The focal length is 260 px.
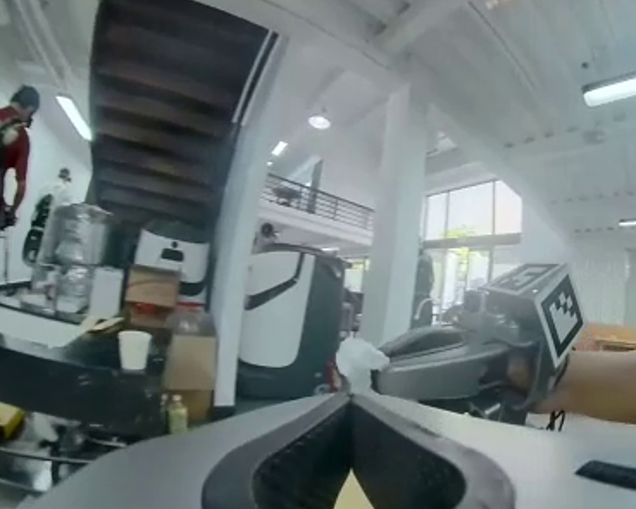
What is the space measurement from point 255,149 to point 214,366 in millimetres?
1109

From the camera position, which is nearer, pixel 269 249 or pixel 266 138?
pixel 266 138

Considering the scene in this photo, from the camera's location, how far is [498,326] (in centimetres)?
18.1

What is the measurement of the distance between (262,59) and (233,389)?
2.130 m

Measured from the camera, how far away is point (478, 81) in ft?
5.285

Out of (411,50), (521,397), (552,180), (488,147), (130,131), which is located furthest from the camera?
(552,180)

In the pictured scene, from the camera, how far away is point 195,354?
1138 mm

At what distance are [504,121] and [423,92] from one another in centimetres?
99.6

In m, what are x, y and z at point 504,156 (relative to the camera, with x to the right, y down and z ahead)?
(1.961, -1.085, 2.290)

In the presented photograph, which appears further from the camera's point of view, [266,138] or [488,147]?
[488,147]

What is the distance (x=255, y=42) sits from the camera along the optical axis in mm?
1510

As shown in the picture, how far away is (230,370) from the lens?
123.9cm

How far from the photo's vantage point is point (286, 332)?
5.238 ft

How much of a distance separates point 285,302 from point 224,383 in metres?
0.589

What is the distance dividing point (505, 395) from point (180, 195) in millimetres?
2849

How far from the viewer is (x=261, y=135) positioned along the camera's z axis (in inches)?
52.75

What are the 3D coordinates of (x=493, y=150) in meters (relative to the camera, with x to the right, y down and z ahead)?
(1.752, -1.078, 2.199)

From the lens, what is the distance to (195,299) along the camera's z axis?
1.789 metres

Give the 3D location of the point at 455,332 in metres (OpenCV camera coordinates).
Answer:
(0.128, 0.073, 0.218)

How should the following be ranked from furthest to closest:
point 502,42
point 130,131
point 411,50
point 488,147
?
point 488,147 → point 130,131 → point 411,50 → point 502,42

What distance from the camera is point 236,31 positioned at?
1.430 meters

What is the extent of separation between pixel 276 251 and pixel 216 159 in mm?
1259

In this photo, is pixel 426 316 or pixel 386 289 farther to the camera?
pixel 426 316
